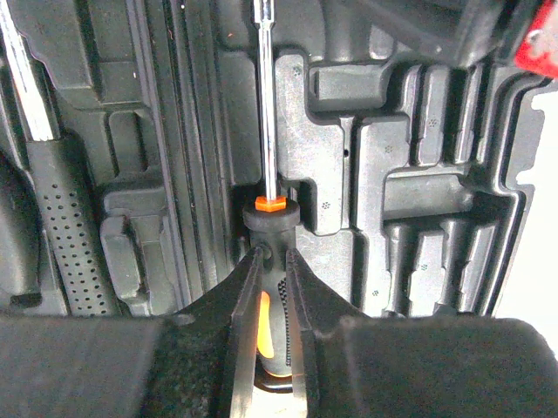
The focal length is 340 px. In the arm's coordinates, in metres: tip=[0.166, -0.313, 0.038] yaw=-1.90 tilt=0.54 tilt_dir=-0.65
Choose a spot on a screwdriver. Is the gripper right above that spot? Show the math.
Screwdriver: at (57, 165)
Going straight down, the gripper lands at: (272, 255)
Gap right in the picture ≈ -0.081 m
Gap up in the picture ≈ 0.042 m
Picture right, in the arm's axes = (cos(yaw), sin(yaw)) = (cos(-1.90), sin(-1.90)) = (-0.323, -0.946)
Picture up, in the arm's axes = (-sin(yaw), cos(yaw)) = (0.946, -0.323)
Move = gap right × picture right + gap up × picture up = -0.081 × (-0.323, -0.946) + 0.042 × (0.946, -0.323) = (0.066, 0.063) m
Target = tip + move = (0.166, -0.313) + (0.066, 0.063) = (0.232, -0.250) m
Length of the move = √(0.066² + 0.063²) = 0.091 m
Lined up (within 0.02 m)? 0.091 ≥ 0.02, so no
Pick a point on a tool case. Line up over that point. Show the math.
Tool case: at (404, 151)
Going straight down, the gripper lands at: (272, 255)
Gap right in the picture ≈ 0.057 m
Gap up in the picture ≈ 0.044 m
Picture right, in the arm's axes = (cos(yaw), sin(yaw)) = (cos(-1.90), sin(-1.90)) = (-0.323, -0.946)
Picture up, in the arm's axes = (-sin(yaw), cos(yaw)) = (0.946, -0.323)
Move = gap right × picture right + gap up × picture up = 0.057 × (-0.323, -0.946) + 0.044 × (0.946, -0.323) = (0.023, -0.068) m
Target = tip + move = (0.166, -0.313) + (0.023, -0.068) = (0.189, -0.381) m
Length of the move = √(0.023² + (-0.068)²) = 0.072 m
Lined up before moving (within 0.02 m)? 0.072 ≥ 0.02, so no
